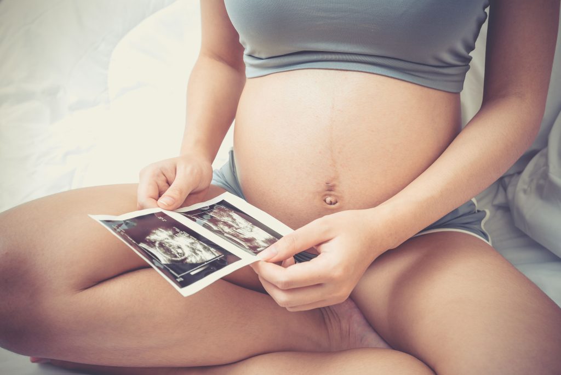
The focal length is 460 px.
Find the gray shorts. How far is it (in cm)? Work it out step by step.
Position in the image: (449, 221)
Edge pixels: (213, 174), (483, 226)
Span in the image = √((483 - 213)² + (226 - 174)²) = 275 px
True span ≈ 33.3 cm
Depth = focal length × true span / span in the image = 460 × 33.3 / 275 = 55.7 cm
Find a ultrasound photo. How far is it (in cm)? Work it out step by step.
Position in the image: (172, 247)
Edge pixels: (99, 220), (223, 267)
Span in the image = √((223 - 99)² + (267 - 220)²) = 133 px
True span ≈ 12.0 cm
Depth = focal length × true span / span in the image = 460 × 12.0 / 133 = 41.5 cm
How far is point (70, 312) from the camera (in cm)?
41.9
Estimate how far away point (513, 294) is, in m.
0.44
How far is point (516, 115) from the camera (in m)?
0.50
